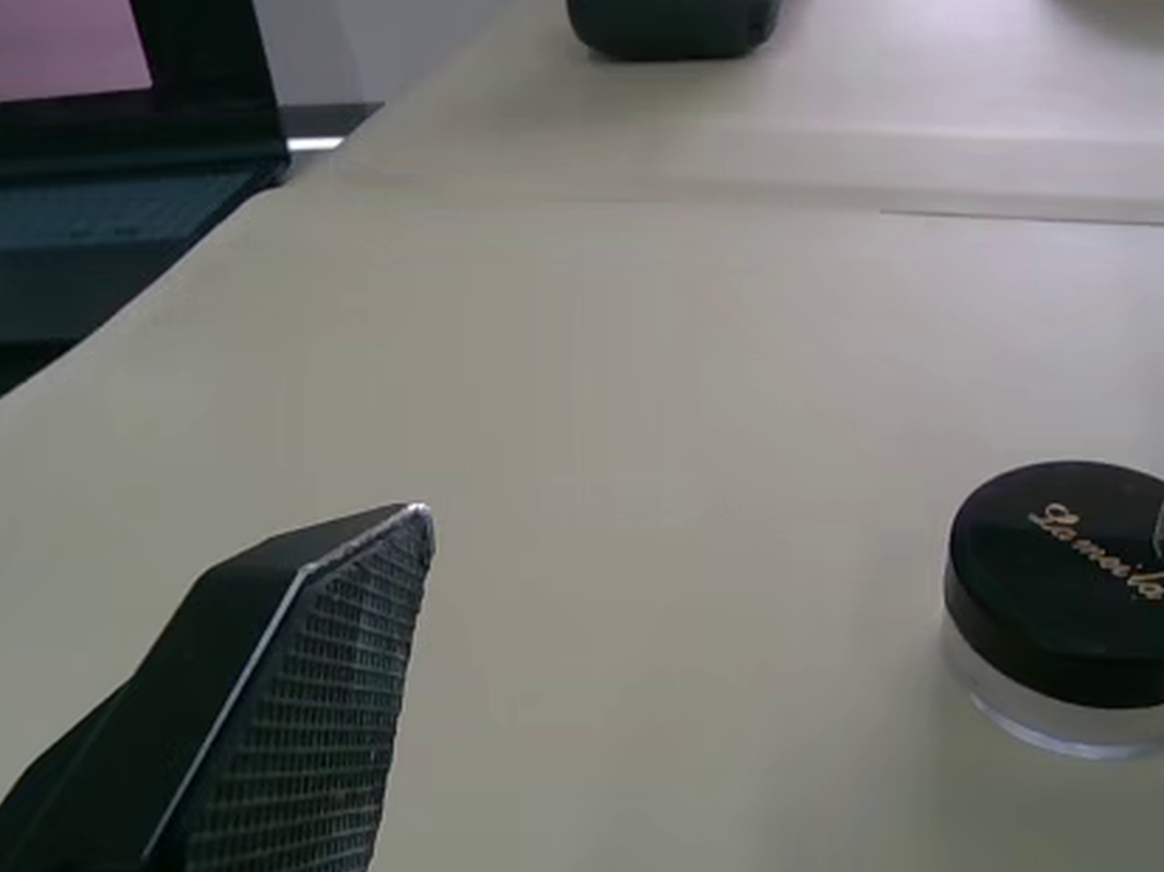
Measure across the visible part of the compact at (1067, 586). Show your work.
Real size ≈ 5.3 cm
Endpoints: (1056, 462), (1082, 754)
Apparent size = √((1082 - 1056)² + (754 - 462)²) = 293 px
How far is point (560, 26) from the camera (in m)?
0.55
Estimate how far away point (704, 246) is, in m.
0.35
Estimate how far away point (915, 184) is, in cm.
37.2
